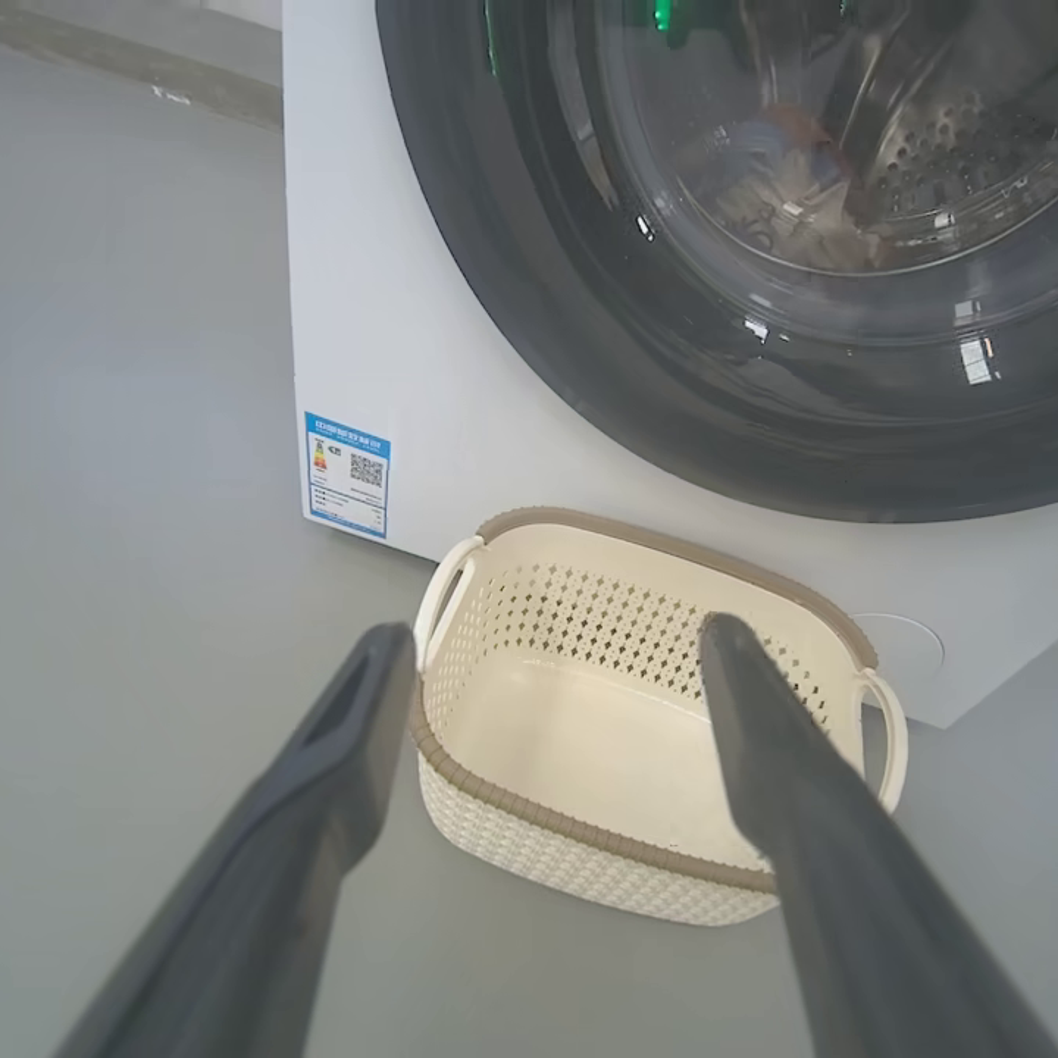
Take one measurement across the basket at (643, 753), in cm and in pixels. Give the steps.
Physical size: about 23.0 cm
Edge pixels: (598, 901), (706, 550)
Size in pixels = sqrt((706 - 598)^2 + (901 - 550)^2) = 367 px
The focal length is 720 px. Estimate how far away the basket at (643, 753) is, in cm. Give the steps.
Depth = focal length * physical size / size in pixels = 720 * 23.0 / 367 = 45.1 cm
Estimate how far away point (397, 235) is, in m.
0.402
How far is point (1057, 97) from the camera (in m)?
0.339
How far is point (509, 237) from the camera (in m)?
0.361
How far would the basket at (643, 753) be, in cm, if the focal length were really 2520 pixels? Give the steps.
Depth = focal length * physical size / size in pixels = 2520 * 23.0 / 367 = 157.9 cm
